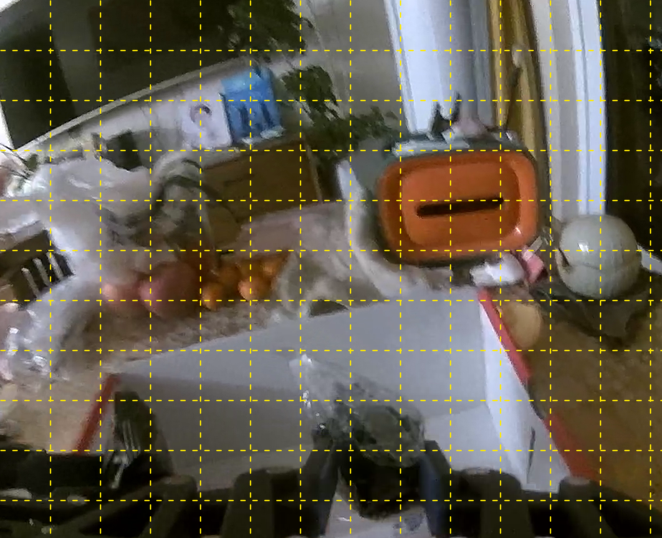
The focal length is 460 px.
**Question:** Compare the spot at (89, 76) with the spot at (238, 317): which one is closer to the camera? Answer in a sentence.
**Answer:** Weighing the spot at (89, 76) against the spot at (238, 317) for camera distance, the nearer is the spot at (238, 317).

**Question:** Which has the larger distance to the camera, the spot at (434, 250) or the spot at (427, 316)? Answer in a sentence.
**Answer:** Between the spot at (434, 250) and the spot at (427, 316), the greater distance from the camera belongs to the spot at (434, 250).

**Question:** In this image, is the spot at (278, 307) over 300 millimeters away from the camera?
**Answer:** yes

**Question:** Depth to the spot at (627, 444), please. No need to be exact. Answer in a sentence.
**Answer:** Measured from the camera, the spot at (627, 444) is 267 millimeters away.

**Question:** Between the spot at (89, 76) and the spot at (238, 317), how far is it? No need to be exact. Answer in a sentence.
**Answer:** In the real scene, the spot at (238, 317) and the spot at (89, 76) are separated by 1675 millimeters, point to point.

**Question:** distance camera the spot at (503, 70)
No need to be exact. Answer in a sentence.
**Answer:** The depth of the spot at (503, 70) is 1340 millimeters.

